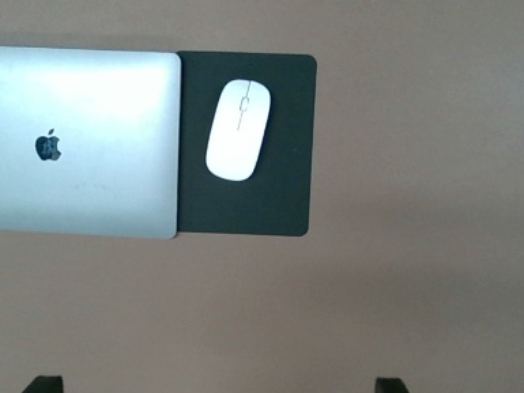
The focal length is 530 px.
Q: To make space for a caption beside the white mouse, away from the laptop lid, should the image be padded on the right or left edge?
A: right
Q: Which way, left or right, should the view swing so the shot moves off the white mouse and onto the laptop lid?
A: left
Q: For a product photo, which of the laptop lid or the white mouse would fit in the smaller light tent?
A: the white mouse
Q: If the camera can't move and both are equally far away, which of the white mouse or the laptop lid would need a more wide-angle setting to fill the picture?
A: the laptop lid
